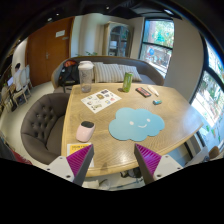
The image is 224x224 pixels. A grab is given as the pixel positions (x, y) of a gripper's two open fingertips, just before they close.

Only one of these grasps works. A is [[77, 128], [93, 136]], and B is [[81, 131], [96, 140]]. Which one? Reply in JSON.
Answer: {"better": "A", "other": "finger_hits_object"}

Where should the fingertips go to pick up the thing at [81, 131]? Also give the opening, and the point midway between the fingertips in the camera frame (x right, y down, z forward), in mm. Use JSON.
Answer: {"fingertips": [[74, 135], [92, 138]], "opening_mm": 79, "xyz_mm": [-118, 102, 332]}

